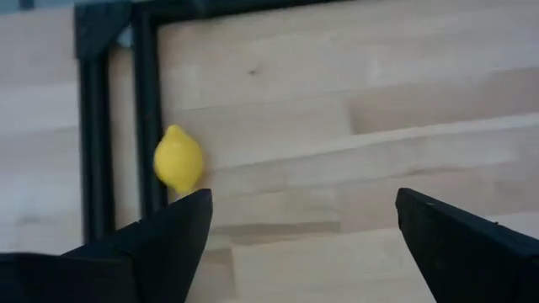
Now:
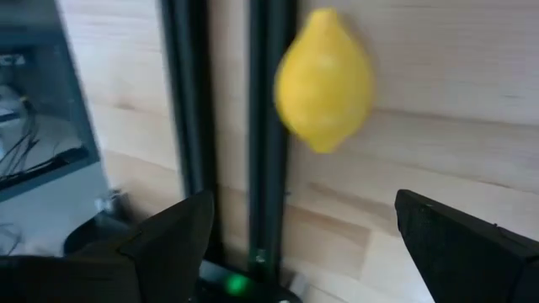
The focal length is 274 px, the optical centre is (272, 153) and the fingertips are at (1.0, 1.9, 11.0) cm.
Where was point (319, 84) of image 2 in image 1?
[176, 155]
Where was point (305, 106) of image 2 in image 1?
[170, 167]
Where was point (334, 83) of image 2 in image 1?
[183, 154]
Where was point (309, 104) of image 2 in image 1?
[172, 166]
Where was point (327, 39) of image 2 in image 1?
[176, 137]
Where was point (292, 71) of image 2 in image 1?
[161, 151]
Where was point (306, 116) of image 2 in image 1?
[172, 172]
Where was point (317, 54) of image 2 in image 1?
[173, 142]
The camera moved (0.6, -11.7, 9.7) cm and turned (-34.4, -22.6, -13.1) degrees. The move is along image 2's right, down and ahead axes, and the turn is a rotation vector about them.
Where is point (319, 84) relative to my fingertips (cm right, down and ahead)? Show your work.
Same point in image 1: (176, 155)
Lens distortion: small
Without the rotation = (176, 155) rotated by (34.4, 22.6, 13.1) degrees = (306, -41)
Disparity in y = -41 - 84 = -125 px
Pixels from centre = -41 - 153 = -194 px
Depth = (focal length * move down - pixels from centre * move ahead) / disparity = (274 * (-11.7) - (-194) * 9.7) / (-125) = (-3205.8 - (-1881.8)) / (-125) = -1324 / (-125) = 10.6 cm
Right of the camera = (x - centre x) * depth / focal length = (319 - 272) * 10.6 / 274 = 1.8 cm
Down from the camera = (y - centre y) * depth / focal length = (84 - 153) * 10.6 / 274 = -2.7 cm
From the fingertips = (right, down, depth) - fingertips = (1.8, -2.7, 10.6) - (1.0, 1.9, 11.0) = (0.8, -4.6, -0.4) cm
Between the fingers? no
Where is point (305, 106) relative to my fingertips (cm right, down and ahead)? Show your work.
Same point in image 1: (170, 167)
Lens distortion: small
Without the rotation = (170, 167) rotated by (34.4, 22.6, 13.1) degrees = (298, -25)
Disparity in y = -25 - 106 = -131 px
Pixels from centre = -25 - 153 = -178 px
Depth = (focal length * move down - pixels from centre * move ahead) / disparity = (274 * (-11.7) - (-178) * 9.7) / (-131) = (-3205.8 - (-1726.6)) / (-131) = -1479.2 / (-131) = 11.3 cm
Right of the camera = (x - centre x) * depth / focal length = (305 - 272) * 11.3 / 274 = 1.4 cm
Down from the camera = (y - centre y) * depth / focal length = (106 - 153) * 11.3 / 274 = -1.9 cm
From the fingertips = (right, down, depth) - fingertips = (1.4, -1.9, 11.3) - (1.0, 1.9, 11.0) = (0.4, -3.8, 0.3) cm
Between the fingers? no
